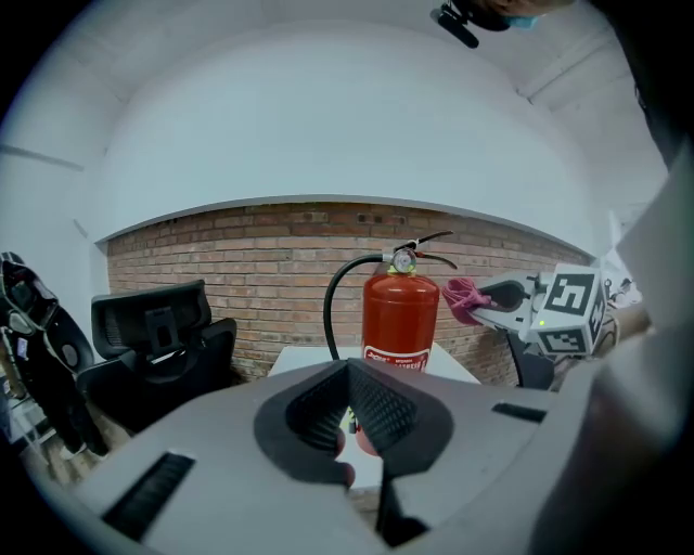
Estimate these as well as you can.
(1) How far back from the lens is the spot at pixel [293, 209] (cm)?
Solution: About 70.9 cm.
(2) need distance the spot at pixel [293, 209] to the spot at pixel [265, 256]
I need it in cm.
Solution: About 25.7 cm.
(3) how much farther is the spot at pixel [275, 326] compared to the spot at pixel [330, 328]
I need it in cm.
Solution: About 49.0 cm.
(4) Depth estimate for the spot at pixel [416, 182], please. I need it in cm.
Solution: About 57.9 cm.
